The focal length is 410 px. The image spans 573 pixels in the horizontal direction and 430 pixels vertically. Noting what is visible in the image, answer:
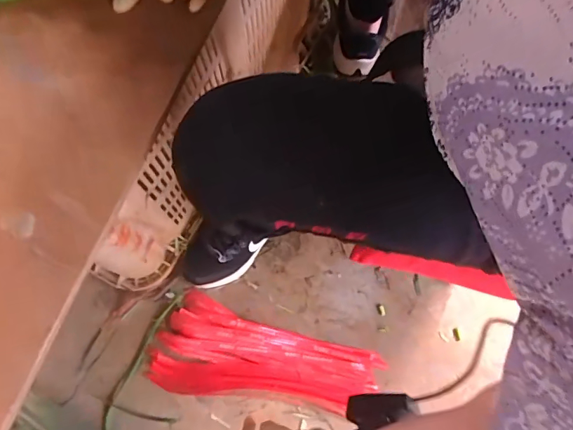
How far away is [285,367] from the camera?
2.262ft

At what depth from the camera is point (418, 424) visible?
0.374 metres

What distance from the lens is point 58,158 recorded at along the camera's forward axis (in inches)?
13.73

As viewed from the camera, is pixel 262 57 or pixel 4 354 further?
pixel 262 57

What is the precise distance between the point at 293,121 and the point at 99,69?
188 millimetres

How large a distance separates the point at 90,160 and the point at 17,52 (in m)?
0.122

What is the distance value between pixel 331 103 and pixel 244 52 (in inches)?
8.11

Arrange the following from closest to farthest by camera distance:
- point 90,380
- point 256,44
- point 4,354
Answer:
point 4,354 < point 256,44 < point 90,380

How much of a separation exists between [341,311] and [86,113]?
1.732 feet

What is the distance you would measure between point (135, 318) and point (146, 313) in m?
0.021

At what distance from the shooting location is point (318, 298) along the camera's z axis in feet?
2.391

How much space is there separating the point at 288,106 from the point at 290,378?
0.486 metres

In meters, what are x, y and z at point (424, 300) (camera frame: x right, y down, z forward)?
(0.233, 0.148, 0.735)

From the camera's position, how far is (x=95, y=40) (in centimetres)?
38.2

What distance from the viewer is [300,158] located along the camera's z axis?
1.203 feet

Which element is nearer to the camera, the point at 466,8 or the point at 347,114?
the point at 466,8

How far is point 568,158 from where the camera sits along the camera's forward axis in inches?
7.62

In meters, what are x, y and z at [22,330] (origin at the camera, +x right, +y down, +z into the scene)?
(-0.223, 0.097, 0.325)

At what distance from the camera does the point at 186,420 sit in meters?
0.668

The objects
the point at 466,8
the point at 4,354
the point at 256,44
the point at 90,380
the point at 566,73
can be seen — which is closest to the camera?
the point at 566,73

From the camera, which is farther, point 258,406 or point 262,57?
point 258,406

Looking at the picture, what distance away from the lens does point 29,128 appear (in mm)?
347

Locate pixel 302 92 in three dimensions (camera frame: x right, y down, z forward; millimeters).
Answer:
(12, -107, 372)
